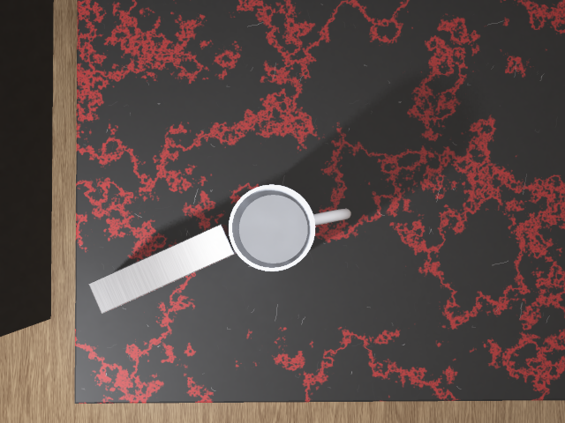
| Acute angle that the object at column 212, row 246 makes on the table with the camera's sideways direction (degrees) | 24 |
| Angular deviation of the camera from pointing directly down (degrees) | 2 |
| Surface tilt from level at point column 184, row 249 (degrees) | 0 |
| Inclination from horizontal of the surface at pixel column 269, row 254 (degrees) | 0 |
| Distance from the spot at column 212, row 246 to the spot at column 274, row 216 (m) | 0.08 |
